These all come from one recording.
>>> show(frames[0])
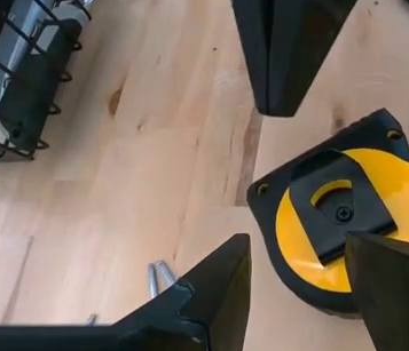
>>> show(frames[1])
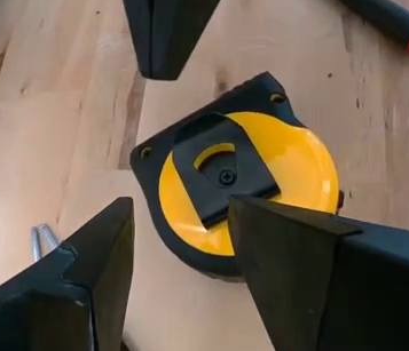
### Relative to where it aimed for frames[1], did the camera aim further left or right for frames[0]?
left

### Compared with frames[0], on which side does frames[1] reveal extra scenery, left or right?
right

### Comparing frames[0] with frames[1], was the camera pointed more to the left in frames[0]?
yes

